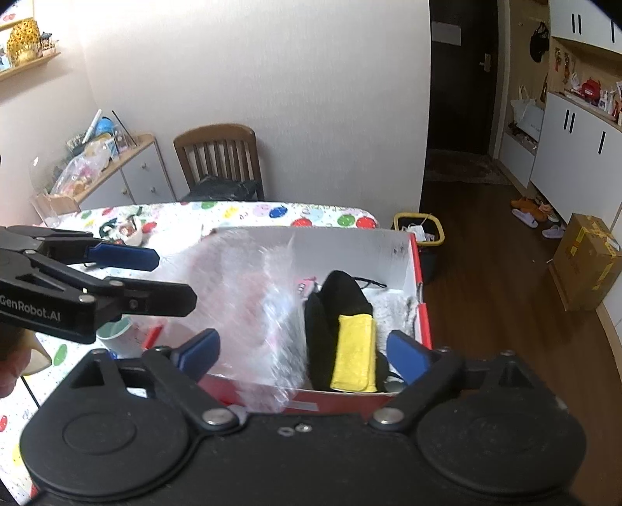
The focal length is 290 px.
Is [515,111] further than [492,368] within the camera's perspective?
Yes

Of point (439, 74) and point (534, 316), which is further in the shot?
point (439, 74)

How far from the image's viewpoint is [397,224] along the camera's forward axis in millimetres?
1295

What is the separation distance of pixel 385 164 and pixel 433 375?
129.2 cm

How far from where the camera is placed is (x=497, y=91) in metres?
1.958

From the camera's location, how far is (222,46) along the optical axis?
0.917 metres

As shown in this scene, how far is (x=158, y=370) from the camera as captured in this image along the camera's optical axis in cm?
7.3

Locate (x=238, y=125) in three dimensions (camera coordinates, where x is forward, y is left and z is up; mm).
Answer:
(1108, 280, 592)

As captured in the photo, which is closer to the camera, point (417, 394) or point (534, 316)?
point (417, 394)

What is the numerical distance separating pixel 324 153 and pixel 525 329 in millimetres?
1296

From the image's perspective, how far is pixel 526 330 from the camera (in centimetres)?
109.3

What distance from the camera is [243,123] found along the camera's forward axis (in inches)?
46.04

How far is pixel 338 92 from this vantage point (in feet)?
3.371

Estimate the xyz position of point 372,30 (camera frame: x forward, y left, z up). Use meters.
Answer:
(0.820, -0.261, 0.901)

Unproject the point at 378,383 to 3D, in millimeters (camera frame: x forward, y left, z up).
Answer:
(277, -76, -122)

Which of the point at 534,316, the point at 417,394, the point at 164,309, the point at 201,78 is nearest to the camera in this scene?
the point at 417,394

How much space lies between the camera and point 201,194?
1.229m

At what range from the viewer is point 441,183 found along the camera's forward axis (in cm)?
213.3

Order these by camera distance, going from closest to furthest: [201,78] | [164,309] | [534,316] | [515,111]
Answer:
[164,309] → [201,78] → [534,316] → [515,111]

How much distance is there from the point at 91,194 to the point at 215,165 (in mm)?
626

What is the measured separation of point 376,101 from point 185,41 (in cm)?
87.2

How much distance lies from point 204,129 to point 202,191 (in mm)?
293

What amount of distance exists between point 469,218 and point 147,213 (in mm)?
1914
